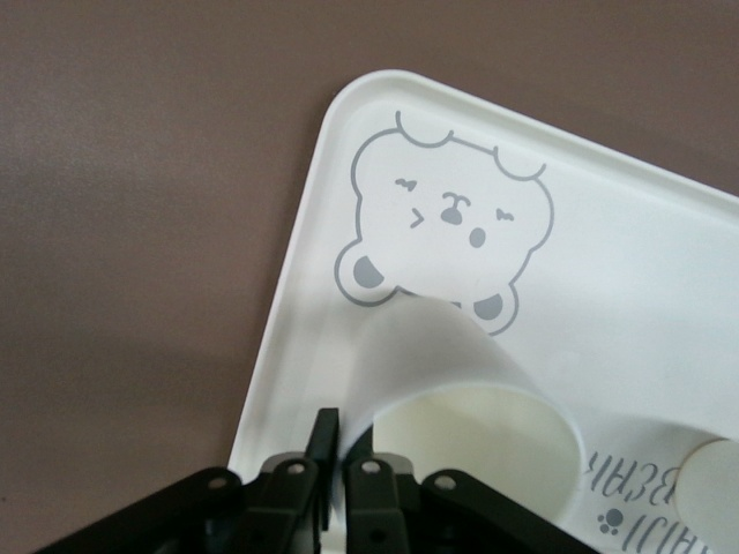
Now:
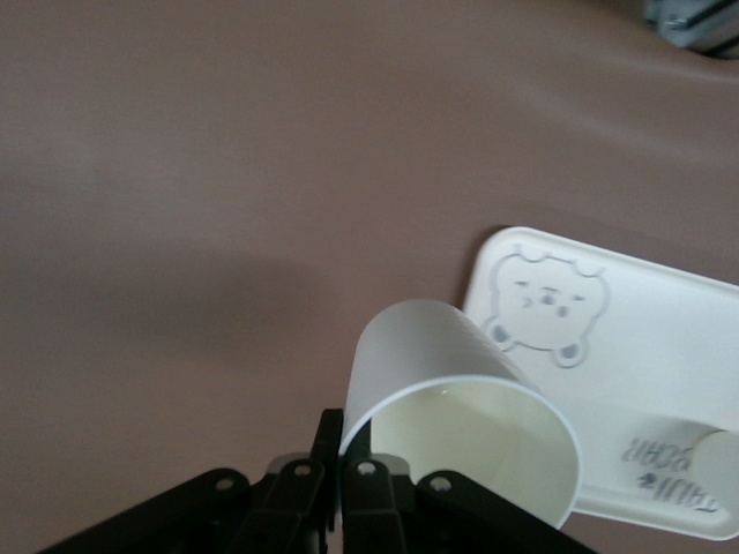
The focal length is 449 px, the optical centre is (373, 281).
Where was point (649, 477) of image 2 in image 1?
[613, 515]
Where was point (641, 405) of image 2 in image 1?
[603, 400]
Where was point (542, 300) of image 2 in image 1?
[441, 216]
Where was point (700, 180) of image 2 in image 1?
[698, 32]
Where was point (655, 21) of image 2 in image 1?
out of view
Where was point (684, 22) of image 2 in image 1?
out of view
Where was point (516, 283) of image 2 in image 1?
[396, 183]
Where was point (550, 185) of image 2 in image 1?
[456, 15]
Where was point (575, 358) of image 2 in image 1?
[497, 319]
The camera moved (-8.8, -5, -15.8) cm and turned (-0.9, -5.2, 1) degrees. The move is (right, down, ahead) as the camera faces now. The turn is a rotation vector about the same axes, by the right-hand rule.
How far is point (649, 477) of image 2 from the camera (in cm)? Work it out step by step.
Match in image 1: (613, 515)
Lens distortion: small
With the camera's turn undone = (613, 515) rotated by (0.9, 5.2, -1) degrees = (670, 514)
Disparity in y = 514 − 477 = 37 px
Pixels from centre = 514 − 281 = 233 px
Depth = (focal length × move down − pixels from centre × move ahead) ÷ disparity = (449 × (-5) − 233 × (-15.8)) ÷ 37 = (-2245 − (-3681.4)) ÷ 37 = 1436.4 ÷ 37 = 38.8 cm
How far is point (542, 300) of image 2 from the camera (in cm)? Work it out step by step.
Match in image 1: (441, 216)
Lens distortion: small
With the camera's turn undone = (441, 216) rotated by (0.9, 5.2, -1) degrees = (482, 206)
Disparity in y = 206 − 300 = -94 px
Pixels from centre = 206 − 281 = -75 px
Depth = (focal length × move down − pixels from centre × move ahead) ÷ disparity = (449 × (-5) − (-75) × (-15.8)) ÷ (-94) = (-2245 − 1185) ÷ (-94) = -3430 ÷ (-94) = 36.5 cm
